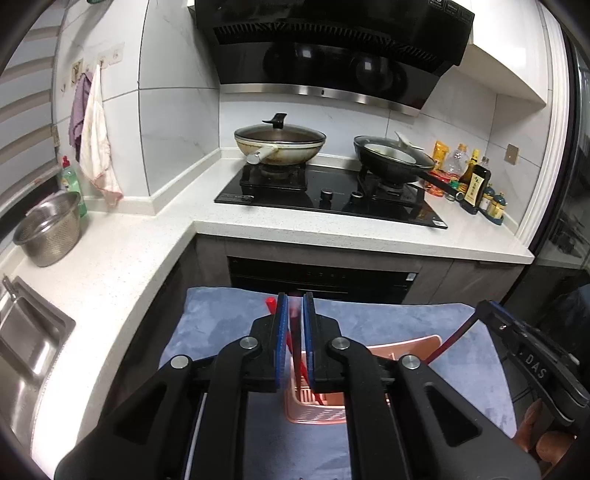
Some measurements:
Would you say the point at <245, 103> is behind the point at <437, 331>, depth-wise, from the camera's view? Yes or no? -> yes
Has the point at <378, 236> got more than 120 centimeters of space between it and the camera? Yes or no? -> no
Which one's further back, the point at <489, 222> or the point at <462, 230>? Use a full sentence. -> Between the point at <489, 222> and the point at <462, 230>, the more distant from the lens is the point at <489, 222>.
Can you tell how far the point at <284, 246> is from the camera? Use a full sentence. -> The estimated depth of the point at <284, 246> from the camera is 60 centimeters.
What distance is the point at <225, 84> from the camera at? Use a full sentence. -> From where the picture was taken, the point at <225, 84> is about 78 centimeters away.
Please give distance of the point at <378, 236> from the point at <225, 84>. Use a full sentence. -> From the point at <378, 236> to the point at <225, 84> it is 87 centimeters.
